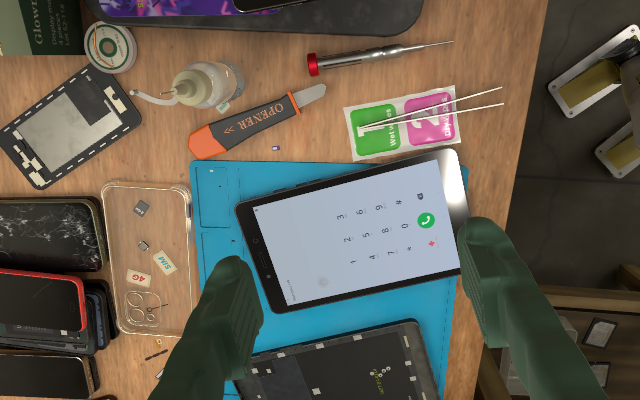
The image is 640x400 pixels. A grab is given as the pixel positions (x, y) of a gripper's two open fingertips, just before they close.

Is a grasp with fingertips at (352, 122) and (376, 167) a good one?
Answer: No

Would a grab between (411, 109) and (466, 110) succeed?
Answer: No

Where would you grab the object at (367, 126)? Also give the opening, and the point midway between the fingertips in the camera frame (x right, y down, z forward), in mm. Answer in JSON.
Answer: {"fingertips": [[424, 92], [430, 132]], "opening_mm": 35, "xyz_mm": [92, -75, 378]}

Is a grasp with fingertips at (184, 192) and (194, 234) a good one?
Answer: No

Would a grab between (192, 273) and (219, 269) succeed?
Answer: No

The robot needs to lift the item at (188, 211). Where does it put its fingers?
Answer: [[175, 229], [205, 223]]

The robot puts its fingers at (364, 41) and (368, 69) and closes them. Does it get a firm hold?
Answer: Yes

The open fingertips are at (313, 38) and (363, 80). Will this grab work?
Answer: No

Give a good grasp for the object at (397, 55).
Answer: [[376, 32], [382, 75]]

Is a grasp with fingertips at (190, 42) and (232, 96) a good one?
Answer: No

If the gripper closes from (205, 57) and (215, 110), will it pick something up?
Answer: No

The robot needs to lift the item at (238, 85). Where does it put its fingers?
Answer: [[185, 60], [197, 113]]

